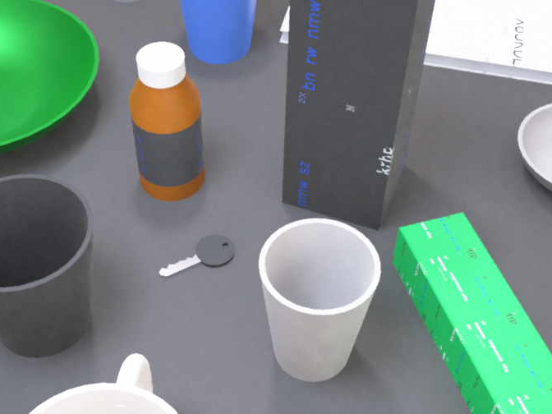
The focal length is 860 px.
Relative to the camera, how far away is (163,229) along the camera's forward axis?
0.59 m

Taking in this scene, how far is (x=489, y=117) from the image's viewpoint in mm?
671

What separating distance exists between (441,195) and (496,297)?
12.2cm

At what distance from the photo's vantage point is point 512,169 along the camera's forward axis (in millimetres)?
633

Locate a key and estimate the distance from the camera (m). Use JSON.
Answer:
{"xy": [204, 255], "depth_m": 0.570}

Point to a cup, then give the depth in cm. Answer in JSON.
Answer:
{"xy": [317, 281], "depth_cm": 51.5}

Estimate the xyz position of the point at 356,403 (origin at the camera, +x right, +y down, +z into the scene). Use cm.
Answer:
(4.7, 11.5, 50.2)

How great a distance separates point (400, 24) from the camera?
1.524 feet

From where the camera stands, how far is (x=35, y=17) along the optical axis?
69.6 cm

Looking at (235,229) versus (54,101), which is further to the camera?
(54,101)

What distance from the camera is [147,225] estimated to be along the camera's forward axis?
1.936 ft

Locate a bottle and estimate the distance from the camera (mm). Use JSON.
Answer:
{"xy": [167, 124], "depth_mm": 551}

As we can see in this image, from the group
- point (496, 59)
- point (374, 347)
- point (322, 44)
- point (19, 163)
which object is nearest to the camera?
point (322, 44)

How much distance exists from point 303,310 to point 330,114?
141 mm

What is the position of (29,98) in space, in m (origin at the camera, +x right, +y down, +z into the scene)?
(-0.194, -0.085, 0.669)

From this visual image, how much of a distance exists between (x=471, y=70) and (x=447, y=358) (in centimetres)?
28.6

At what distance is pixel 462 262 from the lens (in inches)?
20.78

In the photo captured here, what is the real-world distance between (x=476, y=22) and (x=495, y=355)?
0.35 meters

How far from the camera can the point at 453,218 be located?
0.55 m

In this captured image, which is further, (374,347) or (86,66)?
(86,66)
